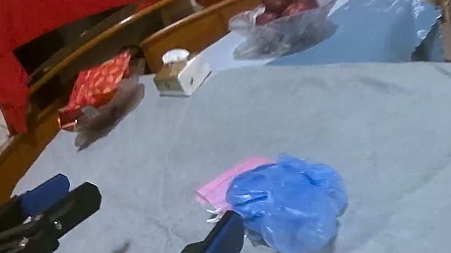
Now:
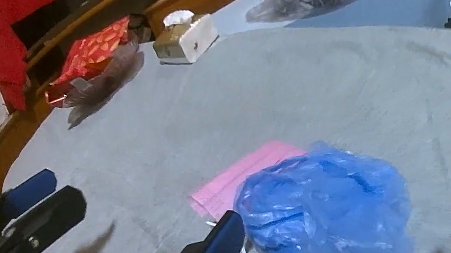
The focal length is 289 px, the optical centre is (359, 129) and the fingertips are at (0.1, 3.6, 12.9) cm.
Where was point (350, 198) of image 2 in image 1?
[299, 186]
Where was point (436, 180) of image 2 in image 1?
[370, 179]
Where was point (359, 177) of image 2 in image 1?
[307, 174]
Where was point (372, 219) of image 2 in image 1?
[313, 199]
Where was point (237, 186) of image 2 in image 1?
[227, 184]
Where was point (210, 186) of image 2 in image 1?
[208, 186]
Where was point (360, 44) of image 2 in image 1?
[324, 79]
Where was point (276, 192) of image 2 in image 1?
[252, 183]
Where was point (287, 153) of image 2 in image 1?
[262, 162]
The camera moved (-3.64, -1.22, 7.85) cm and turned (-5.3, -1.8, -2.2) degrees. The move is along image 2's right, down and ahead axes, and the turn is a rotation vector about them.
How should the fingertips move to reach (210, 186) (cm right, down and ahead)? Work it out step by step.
In image 1: (208, 186)
Lens distortion: significant, but it mostly cancels in the depth
With the camera's turn undone = (208, 186) rotated by (5.3, 1.8, 2.2) degrees = (220, 153)
Disparity in y = 153 − 186 = -33 px
Pixels from centre = 153 − 129 = 24 px
Depth = (focal length × move down − pixels from centre × move ahead) / disparity = (289 × (-1.22) − 24 × 7.85) / (-33) = (-352.58 − 188.4) / (-33) = -540.98 / (-33) = 16.4 cm
Right of the camera ≈ -9.4 cm
Down from the camera ≈ 3.6 cm
Offset = (right, down, depth) − fingertips = (-9.4, 3.6, 16.4) − (0.1, 3.6, 12.9) = (-9.5, 0.0, 3.5) cm
Would the fingertips close on that exact spot? no
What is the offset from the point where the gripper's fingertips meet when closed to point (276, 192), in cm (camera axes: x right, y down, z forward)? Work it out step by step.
In image 1: (252, 183)
Lens distortion: small
With the camera's turn undone = (252, 183) rotated by (5.3, 1.8, 2.2) degrees = (262, 151)
Disparity in y = 151 − 192 = -41 px
Pixels from centre = 151 − 129 = 22 px
Depth = (focal length × move down − pixels from centre × move ahead) / disparity = (289 × (-1.22) − 22 × 7.85) / (-41) = (-352.58 − 172.7) / (-41) = -525.28 / (-41) = 12.8 cm
Right of the camera ≈ -3.8 cm
Down from the camera ≈ 3.0 cm
Offset = (right, down, depth) − fingertips = (-3.8, 3.0, 12.8) − (0.1, 3.6, 12.9) = (-3.9, -0.6, -0.1) cm
Would the fingertips close on that exact spot? maybe
